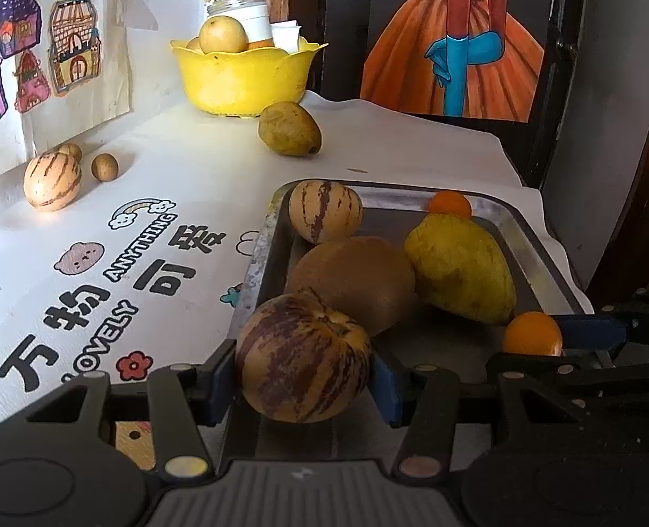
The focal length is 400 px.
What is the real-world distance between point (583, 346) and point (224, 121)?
17.88 inches

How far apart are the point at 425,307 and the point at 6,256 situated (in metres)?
0.29

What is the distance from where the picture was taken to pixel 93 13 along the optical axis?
0.31 meters

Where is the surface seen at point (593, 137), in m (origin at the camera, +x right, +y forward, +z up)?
(0.933, 1.091, 0.423)

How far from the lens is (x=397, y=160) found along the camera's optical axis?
0.41m

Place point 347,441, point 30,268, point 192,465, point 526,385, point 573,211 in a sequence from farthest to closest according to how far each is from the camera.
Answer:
1. point 573,211
2. point 30,268
3. point 347,441
4. point 526,385
5. point 192,465

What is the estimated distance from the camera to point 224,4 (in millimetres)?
403

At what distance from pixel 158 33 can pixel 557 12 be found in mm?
1087

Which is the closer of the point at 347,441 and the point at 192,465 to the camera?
the point at 192,465

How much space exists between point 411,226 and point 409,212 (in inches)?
0.89

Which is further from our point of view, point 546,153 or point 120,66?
point 546,153

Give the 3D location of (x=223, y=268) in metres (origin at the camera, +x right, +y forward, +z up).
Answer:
(-0.062, 0.240, -0.003)

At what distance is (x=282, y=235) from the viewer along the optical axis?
26.1 cm

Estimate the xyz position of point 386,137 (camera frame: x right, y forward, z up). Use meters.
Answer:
(0.077, 0.471, 0.154)

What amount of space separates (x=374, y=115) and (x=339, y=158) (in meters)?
0.19

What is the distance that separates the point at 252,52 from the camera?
0.40m

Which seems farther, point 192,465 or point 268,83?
point 268,83

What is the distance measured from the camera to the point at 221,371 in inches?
4.54

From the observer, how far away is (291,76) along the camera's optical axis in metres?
0.46

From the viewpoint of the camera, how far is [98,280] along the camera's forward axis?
0.710ft

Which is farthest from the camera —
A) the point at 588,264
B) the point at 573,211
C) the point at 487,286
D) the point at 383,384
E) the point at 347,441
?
the point at 573,211

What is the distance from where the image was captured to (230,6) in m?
0.40

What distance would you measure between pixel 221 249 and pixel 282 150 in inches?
6.58
